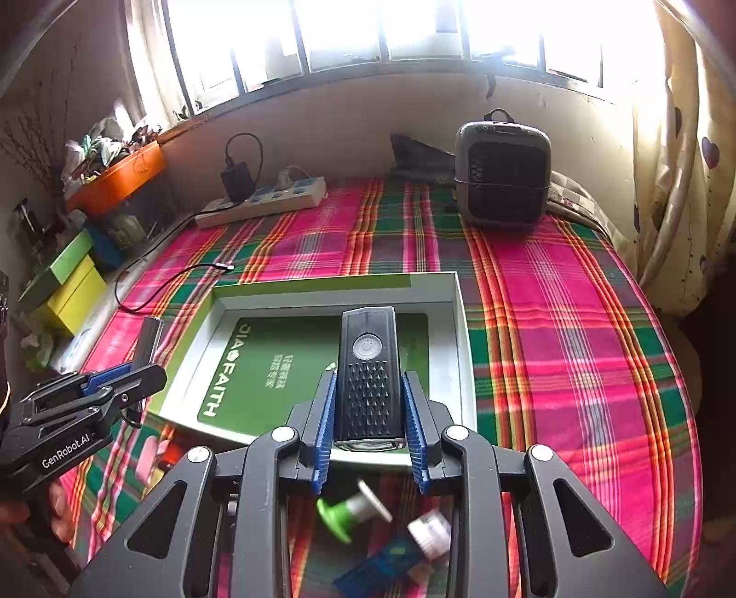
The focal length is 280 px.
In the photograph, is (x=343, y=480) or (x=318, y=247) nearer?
(x=343, y=480)

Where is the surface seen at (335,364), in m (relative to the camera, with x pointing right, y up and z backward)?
(-0.025, -0.044, -0.220)

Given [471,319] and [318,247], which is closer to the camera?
[471,319]

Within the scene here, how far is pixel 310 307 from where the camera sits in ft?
0.865

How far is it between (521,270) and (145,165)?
705 mm

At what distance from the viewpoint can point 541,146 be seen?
0.230 metres

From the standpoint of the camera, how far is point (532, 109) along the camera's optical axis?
0.334 m

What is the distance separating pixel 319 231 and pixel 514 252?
0.799ft

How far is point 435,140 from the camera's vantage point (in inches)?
16.38

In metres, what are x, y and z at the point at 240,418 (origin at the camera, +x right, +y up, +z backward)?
(-0.099, -0.087, -0.196)

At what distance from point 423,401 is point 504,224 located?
29.4cm

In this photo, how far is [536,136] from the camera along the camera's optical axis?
8.97 inches

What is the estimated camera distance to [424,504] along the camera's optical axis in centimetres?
14.2

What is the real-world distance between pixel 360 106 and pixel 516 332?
429 millimetres

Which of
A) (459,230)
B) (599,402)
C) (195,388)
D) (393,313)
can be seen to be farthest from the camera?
(459,230)

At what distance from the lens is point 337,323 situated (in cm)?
24.9

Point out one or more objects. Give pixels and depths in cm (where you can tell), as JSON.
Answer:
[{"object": "black flashlight", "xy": [367, 368], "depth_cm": 11.5}, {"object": "blue stick", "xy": [391, 566]}, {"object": "green spool", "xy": [350, 511], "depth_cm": 12.6}]

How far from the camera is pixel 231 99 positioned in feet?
1.301
